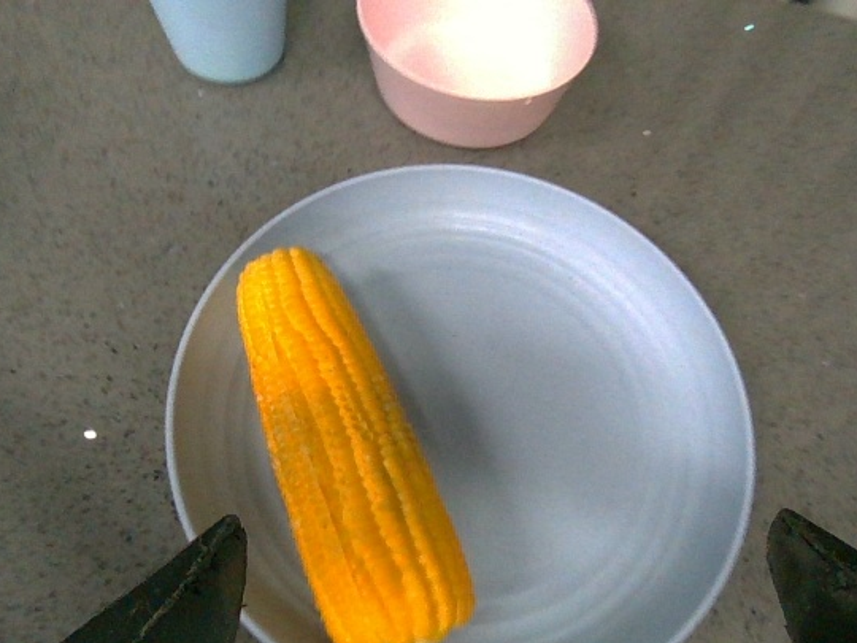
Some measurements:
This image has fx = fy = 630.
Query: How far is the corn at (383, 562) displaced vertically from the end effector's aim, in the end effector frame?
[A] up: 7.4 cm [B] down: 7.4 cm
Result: B
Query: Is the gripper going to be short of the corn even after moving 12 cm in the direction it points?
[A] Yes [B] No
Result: B
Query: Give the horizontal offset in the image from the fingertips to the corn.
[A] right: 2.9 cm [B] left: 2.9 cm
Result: B
